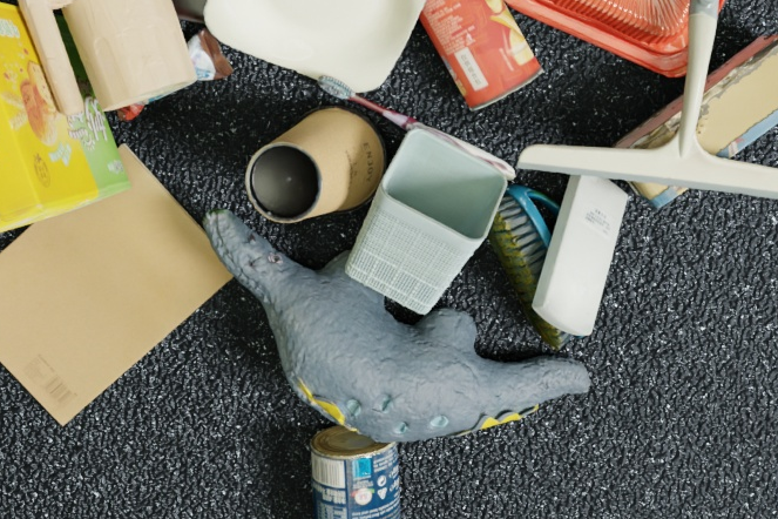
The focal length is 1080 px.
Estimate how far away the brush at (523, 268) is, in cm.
90.9
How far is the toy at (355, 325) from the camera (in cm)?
89.6
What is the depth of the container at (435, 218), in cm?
86.5
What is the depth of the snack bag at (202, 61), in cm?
90.4
